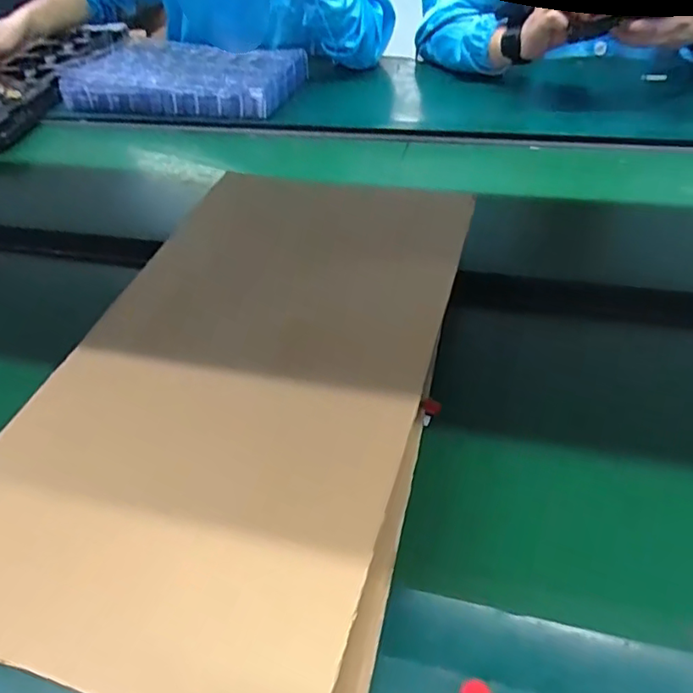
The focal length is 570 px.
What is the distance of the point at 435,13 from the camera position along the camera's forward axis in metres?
0.96

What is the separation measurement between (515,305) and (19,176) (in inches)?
30.70

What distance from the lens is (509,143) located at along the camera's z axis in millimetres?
765

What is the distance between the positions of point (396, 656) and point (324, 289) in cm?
32.9

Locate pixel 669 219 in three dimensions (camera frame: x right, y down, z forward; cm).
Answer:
(50.3, -19.7, 88.4)

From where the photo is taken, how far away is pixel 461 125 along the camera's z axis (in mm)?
1045

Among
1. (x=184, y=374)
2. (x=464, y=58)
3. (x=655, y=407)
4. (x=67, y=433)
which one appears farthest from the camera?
(x=464, y=58)

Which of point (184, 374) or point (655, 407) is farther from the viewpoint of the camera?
point (655, 407)

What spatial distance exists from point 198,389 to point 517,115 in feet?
2.67

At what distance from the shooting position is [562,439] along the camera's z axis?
2.540 ft

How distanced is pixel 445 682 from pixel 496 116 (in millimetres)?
947

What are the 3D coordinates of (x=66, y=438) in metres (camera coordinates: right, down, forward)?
(-0.218, 0.071, 0.442)

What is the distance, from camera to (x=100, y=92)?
892 millimetres

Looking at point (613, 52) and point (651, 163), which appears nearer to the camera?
point (651, 163)

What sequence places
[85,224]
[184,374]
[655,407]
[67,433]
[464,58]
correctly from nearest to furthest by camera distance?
[67,433] < [184,374] < [655,407] < [464,58] < [85,224]

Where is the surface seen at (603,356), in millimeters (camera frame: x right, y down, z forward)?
(349, 13, 771)

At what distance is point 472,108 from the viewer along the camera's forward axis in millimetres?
1022

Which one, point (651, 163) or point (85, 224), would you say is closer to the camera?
point (651, 163)

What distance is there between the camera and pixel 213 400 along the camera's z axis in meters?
0.51

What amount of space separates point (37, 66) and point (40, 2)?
0.11 meters

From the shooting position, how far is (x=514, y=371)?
0.79 meters

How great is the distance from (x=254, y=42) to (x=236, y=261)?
75.8cm

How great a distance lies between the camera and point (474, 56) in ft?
3.00
